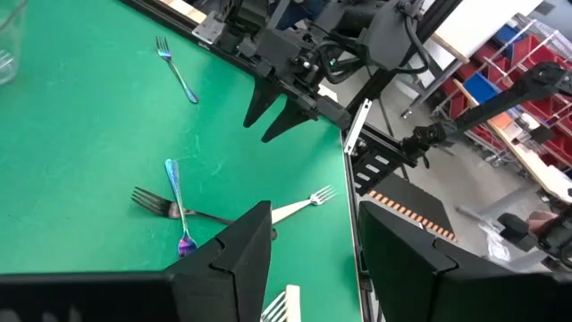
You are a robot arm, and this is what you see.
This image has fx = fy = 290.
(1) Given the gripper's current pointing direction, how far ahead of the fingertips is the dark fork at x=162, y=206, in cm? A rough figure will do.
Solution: ~23 cm
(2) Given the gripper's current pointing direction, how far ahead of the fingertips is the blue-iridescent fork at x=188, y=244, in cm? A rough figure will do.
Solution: ~20 cm
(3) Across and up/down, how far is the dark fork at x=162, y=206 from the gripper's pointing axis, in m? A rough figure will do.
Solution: Left: 0.17 m and down: 0.12 m
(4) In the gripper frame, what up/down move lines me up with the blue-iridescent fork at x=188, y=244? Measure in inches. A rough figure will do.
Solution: Down: 6 in
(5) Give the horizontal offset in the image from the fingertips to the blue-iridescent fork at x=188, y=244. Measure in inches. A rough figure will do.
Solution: Left: 5 in
